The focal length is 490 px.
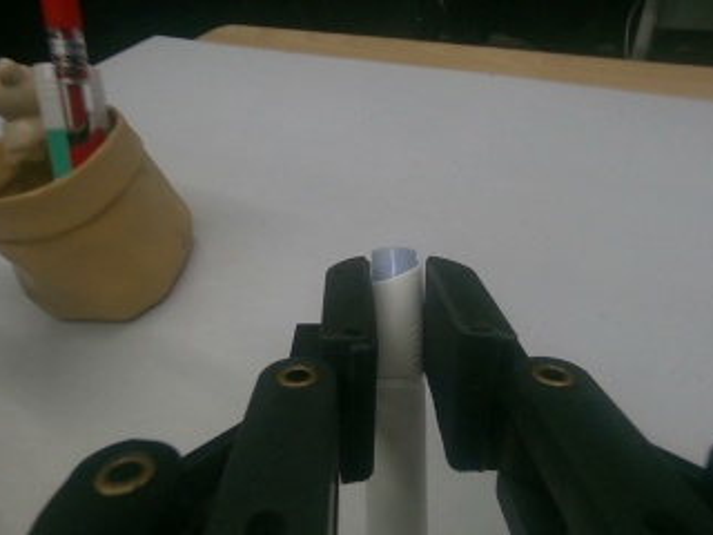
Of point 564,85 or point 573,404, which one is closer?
point 573,404

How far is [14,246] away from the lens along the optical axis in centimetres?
18.9

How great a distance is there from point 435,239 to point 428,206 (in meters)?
0.028

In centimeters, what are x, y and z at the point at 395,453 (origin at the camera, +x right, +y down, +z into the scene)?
(0.7, 3.2, 8.3)

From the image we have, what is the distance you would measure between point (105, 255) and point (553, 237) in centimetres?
20.3

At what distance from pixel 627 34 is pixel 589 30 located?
130 millimetres

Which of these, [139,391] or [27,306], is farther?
[27,306]

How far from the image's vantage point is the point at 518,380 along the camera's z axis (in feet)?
0.226

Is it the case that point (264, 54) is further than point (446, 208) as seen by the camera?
Yes

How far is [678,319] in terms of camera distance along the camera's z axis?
0.628ft

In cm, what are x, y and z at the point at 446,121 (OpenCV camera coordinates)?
(6.0, -9.8, 32.6)

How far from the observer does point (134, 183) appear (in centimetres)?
20.9

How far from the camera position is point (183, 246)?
0.813ft

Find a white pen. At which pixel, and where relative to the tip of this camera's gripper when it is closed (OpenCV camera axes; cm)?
(397, 335), offset (0.1, 0.6, -2.3)

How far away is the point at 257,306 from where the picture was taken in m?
0.224

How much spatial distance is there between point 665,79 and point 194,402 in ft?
1.301

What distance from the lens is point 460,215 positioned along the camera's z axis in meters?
0.254

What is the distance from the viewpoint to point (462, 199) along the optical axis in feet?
0.866
